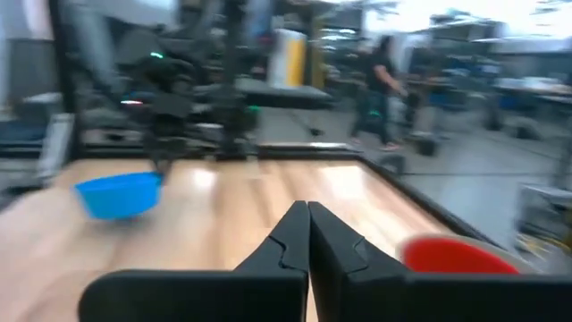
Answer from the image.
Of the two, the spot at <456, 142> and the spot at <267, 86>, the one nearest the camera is the spot at <267, 86>.
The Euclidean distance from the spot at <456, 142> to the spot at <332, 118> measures 1874 mm.
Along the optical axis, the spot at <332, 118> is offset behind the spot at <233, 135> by 3928 mm.
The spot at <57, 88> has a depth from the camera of 637 mm.
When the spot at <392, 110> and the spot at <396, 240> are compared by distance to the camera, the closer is the spot at <396, 240>.
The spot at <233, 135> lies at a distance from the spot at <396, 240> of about 467 mm.
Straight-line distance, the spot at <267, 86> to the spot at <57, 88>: 681 mm.
